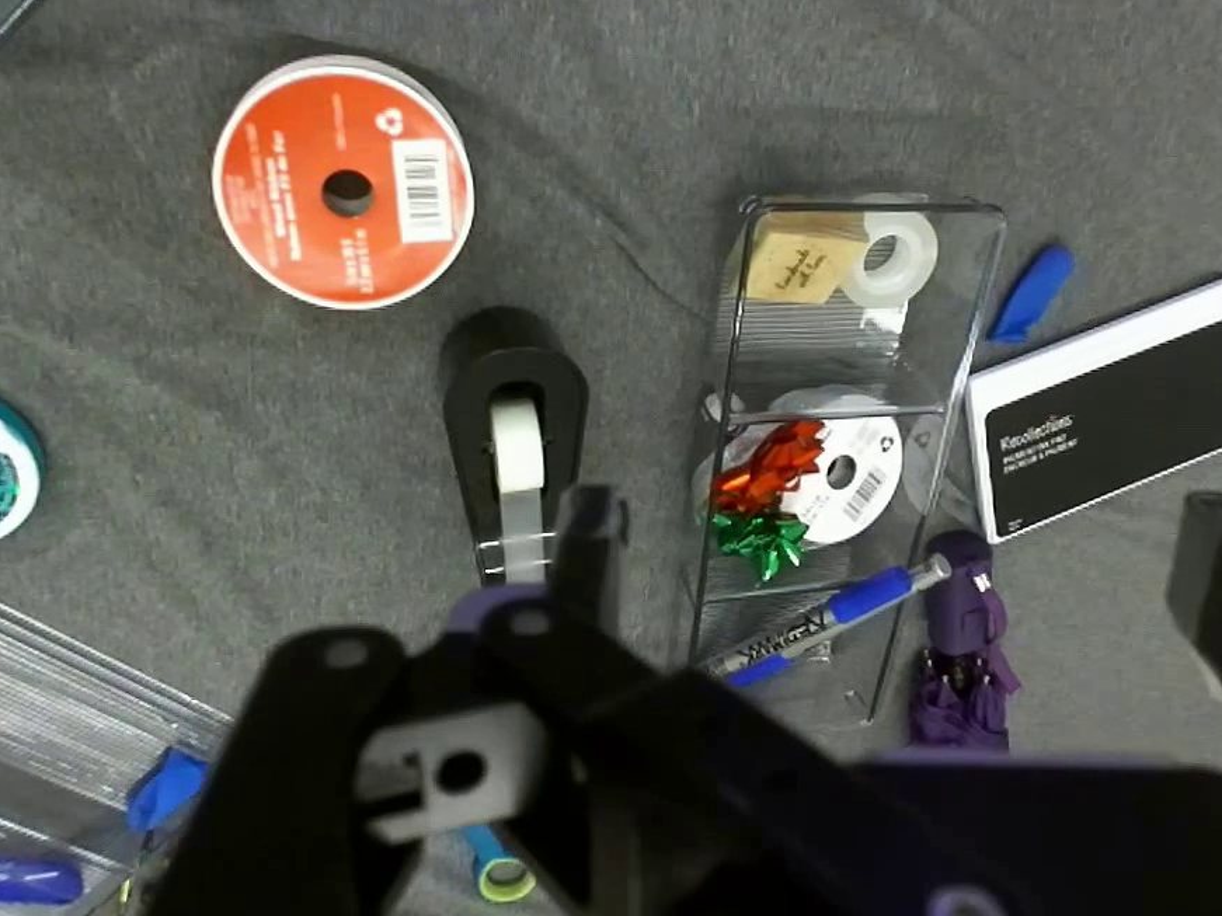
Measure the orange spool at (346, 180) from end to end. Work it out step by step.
Real size ≈ 10.2 cm
Edges: (272, 284), (417, 84)
Apparent size = √((417 - 272)² + (284 - 84)²) = 247 px
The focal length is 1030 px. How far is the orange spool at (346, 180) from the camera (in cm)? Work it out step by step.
Distance = focal length · real size / apparent size = 1030 · 10.2 / 247 = 42.5 cm
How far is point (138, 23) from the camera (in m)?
0.39
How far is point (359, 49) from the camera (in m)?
0.41
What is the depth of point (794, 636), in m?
0.62
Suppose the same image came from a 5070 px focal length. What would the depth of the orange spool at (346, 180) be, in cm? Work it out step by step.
Distance = focal length · real size / apparent size = 5070 · 10.2 / 247 = 209.4 cm
